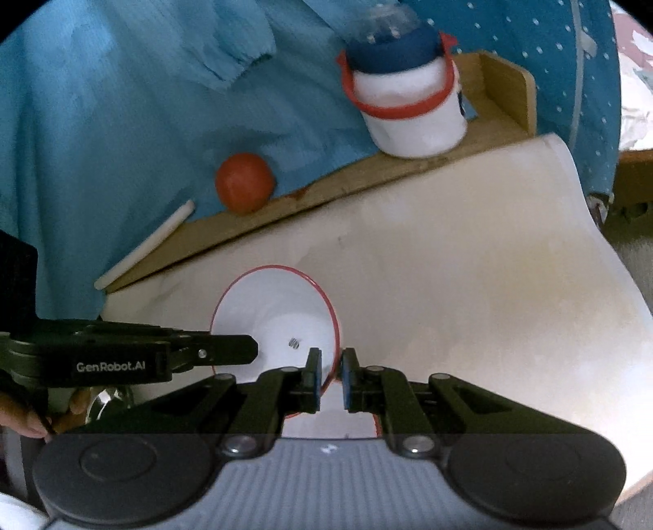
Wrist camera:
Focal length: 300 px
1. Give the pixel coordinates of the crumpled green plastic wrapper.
I can't tell, because I don't see any crumpled green plastic wrapper.
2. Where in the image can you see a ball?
<244, 184>
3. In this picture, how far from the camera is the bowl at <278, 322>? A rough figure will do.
168 mm
